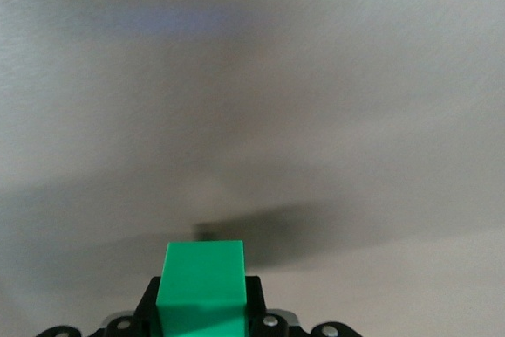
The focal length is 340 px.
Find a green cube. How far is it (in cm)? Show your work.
Position in the image: (202, 297)
Endpoints: (156, 298), (246, 298)
Size in pixels = 246 - 156 = 90 px
Real size ~ 3.4 cm
Depth = focal length * real size / size in pixels = 340 * 3.4 / 90 = 12.8 cm
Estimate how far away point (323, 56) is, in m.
0.128
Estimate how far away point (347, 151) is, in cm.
14.8
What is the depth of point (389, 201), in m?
0.160
